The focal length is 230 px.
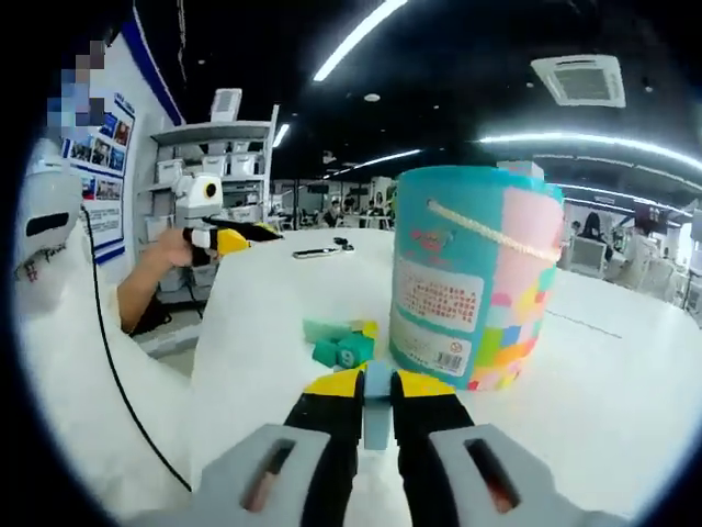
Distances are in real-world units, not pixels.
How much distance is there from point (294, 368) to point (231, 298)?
0.863 feet

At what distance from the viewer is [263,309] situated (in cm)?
36.6

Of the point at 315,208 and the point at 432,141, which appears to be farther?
the point at 315,208

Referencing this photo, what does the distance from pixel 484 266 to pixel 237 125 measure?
2484 mm

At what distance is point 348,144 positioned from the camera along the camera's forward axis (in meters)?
5.098

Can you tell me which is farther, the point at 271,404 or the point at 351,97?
the point at 351,97

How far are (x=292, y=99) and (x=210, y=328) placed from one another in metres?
3.983

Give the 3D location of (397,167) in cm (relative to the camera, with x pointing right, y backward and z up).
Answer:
(76.0, -571.8, 268.2)

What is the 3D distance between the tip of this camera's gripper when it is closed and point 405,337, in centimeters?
11.0

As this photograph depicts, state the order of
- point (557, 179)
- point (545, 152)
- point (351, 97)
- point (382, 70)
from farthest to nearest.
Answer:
point (557, 179) > point (545, 152) > point (351, 97) > point (382, 70)

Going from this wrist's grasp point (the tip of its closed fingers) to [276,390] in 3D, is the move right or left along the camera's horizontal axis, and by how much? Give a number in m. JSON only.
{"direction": "left", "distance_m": 0.102}

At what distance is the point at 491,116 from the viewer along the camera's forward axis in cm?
274.0

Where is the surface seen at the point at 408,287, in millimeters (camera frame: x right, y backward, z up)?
(38, -222, -19)

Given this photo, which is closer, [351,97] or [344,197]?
[351,97]

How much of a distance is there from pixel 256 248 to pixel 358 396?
99.6 centimetres

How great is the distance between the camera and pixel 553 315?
34.4 cm

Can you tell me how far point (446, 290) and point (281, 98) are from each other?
160.28 inches

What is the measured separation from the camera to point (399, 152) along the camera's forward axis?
5316 mm

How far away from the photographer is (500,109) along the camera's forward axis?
2.409 meters

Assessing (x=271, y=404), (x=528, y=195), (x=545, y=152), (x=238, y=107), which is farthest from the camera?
(x=545, y=152)

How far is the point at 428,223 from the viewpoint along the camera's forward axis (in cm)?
19.0

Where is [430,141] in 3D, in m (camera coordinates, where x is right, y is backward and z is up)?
(1.346, -4.382, 2.780)

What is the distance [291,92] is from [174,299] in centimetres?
327.2

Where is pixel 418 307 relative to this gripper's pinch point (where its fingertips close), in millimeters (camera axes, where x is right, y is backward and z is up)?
(35, -84, 17)

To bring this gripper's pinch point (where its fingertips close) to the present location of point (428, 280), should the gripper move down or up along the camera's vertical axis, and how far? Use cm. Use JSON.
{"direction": "up", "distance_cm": 4.4}

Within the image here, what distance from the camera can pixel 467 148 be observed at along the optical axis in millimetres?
4266

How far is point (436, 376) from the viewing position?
0.207 m
